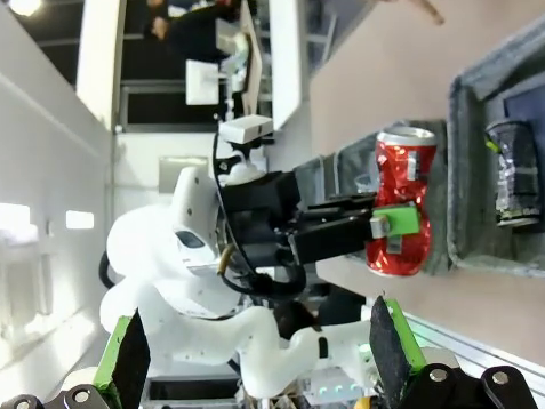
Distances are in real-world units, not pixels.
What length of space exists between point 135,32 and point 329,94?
512.9cm

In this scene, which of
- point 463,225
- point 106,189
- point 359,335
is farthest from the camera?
point 106,189

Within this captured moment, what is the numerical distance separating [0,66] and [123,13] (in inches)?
125.52

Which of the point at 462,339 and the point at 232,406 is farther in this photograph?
the point at 232,406

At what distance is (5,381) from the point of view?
2.207 m

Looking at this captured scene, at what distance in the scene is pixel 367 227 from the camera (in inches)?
13.34

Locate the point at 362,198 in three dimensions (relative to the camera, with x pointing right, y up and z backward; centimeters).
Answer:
(8.9, 0.6, -40.4)

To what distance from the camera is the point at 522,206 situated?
15.03 inches

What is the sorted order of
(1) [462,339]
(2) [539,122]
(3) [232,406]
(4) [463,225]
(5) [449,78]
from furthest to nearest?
1. (3) [232,406]
2. (1) [462,339]
3. (5) [449,78]
4. (4) [463,225]
5. (2) [539,122]

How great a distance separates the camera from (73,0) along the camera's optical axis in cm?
482.0

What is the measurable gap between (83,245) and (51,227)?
3.203ft

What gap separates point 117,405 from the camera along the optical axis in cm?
10.3

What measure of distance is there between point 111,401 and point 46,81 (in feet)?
13.631

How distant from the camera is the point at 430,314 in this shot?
0.630 meters

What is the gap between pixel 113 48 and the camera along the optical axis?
5.036m

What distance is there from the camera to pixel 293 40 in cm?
230.2

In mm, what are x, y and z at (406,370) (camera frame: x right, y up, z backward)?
(37, -45, -104)

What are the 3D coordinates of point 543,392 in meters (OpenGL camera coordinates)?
(0.433, -0.292, -0.513)

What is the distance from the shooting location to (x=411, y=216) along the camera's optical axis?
33.4 cm

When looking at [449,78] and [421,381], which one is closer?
[421,381]

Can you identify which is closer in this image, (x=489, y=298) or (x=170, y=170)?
(x=489, y=298)

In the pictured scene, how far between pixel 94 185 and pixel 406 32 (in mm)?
4940

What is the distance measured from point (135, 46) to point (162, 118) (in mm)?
1163
